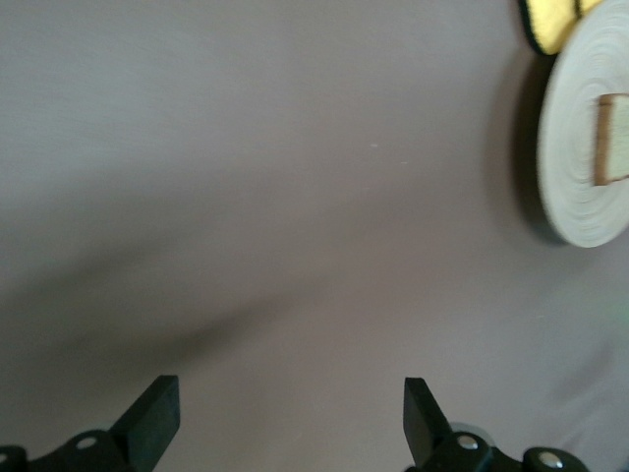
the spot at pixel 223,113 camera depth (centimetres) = 27.4
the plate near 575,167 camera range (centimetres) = 46.6
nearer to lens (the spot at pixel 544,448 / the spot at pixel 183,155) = spot at pixel 544,448
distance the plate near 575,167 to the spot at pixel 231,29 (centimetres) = 43.3
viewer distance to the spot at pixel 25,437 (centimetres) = 24.8
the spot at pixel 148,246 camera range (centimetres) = 26.5
